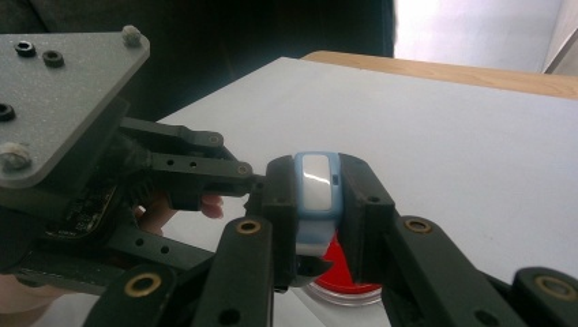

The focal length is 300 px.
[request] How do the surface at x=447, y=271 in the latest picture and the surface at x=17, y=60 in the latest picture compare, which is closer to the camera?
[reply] The surface at x=447, y=271 in the latest picture.
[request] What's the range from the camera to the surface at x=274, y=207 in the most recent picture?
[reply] 75 mm.
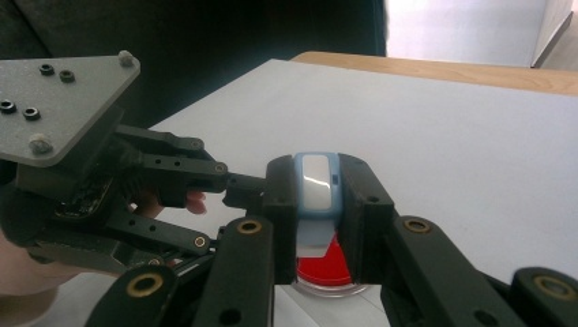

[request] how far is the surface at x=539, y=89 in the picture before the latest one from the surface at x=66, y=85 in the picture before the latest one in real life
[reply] 462 mm.
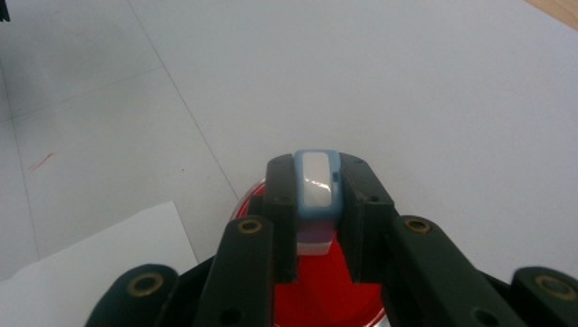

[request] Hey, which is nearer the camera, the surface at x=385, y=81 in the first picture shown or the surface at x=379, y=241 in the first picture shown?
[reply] The surface at x=379, y=241 in the first picture shown.
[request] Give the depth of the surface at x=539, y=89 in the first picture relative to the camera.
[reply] 356 mm.
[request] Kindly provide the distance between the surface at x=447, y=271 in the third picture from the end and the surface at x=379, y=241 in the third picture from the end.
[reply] 21 mm.
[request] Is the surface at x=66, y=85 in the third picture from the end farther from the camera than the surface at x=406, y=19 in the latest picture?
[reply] No.
